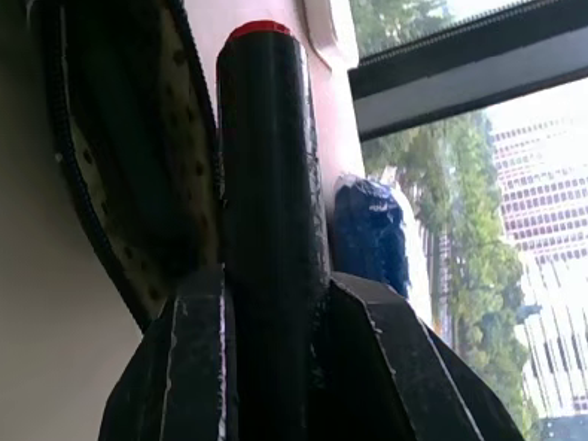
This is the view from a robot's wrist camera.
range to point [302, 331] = 3.2 inches.
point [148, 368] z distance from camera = 2.6 inches.
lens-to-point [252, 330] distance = 3.2 inches.
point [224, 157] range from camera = 4.1 inches.
